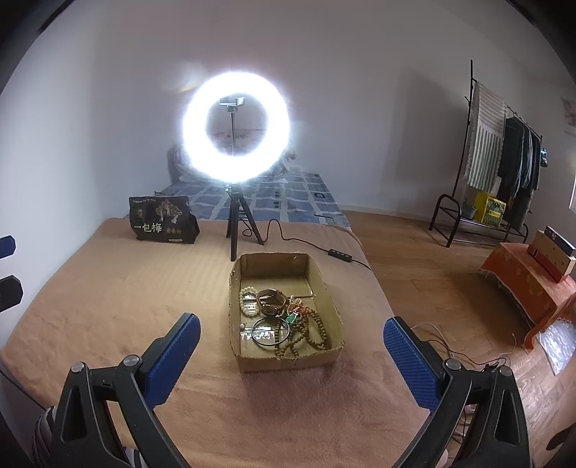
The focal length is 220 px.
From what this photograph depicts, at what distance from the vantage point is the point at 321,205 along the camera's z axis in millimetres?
1058

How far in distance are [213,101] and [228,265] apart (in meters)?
0.423

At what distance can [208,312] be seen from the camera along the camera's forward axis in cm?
41.3

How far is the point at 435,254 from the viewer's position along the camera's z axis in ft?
4.539

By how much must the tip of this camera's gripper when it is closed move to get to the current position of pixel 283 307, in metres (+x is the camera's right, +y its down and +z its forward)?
(-0.014, 0.074, 0.286)

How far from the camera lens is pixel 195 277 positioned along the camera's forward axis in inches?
19.68

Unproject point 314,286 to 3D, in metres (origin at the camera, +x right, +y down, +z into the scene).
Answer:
(0.053, 0.077, 0.470)

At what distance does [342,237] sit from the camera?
0.744m

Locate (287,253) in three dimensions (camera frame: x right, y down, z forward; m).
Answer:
(-0.004, 0.009, 0.504)

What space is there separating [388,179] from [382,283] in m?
1.131

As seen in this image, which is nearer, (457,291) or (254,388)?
(254,388)

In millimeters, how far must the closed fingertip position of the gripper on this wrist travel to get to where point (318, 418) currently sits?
244

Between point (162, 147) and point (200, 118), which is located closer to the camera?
point (200, 118)

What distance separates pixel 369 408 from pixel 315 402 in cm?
8.7

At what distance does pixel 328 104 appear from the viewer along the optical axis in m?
1.446

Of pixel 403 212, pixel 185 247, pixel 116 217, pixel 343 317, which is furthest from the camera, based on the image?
pixel 403 212

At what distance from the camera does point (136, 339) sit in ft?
1.057

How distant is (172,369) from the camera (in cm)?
7.5

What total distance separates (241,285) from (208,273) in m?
0.101

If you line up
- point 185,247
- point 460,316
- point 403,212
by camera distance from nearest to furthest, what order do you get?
point 185,247
point 460,316
point 403,212

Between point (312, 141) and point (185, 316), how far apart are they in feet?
5.834

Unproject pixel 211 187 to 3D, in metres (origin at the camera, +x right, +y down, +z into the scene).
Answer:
(-0.449, -0.356, 1.177)

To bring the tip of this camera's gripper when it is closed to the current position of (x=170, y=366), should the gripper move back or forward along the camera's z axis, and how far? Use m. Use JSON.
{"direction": "back", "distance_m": 0.055}

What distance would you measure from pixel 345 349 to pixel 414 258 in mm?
1199

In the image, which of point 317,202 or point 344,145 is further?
point 344,145

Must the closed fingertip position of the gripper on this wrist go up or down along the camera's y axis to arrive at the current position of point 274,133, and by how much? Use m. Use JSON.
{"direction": "up", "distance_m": 0.297}

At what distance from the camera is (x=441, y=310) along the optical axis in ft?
2.941
